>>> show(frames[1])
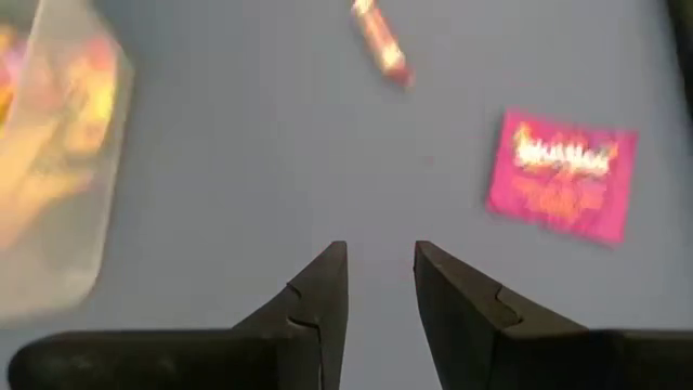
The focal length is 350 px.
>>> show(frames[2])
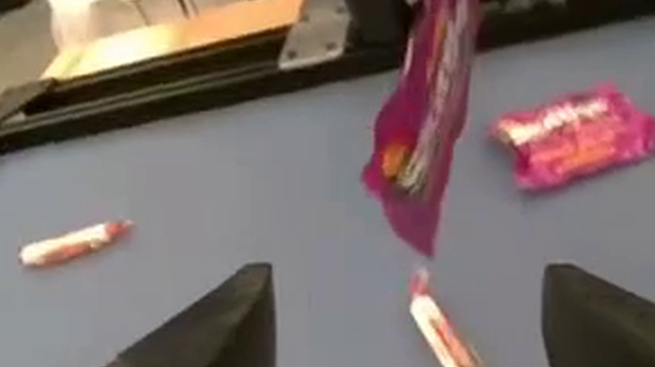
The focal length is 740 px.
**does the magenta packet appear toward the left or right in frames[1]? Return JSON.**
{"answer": "right"}

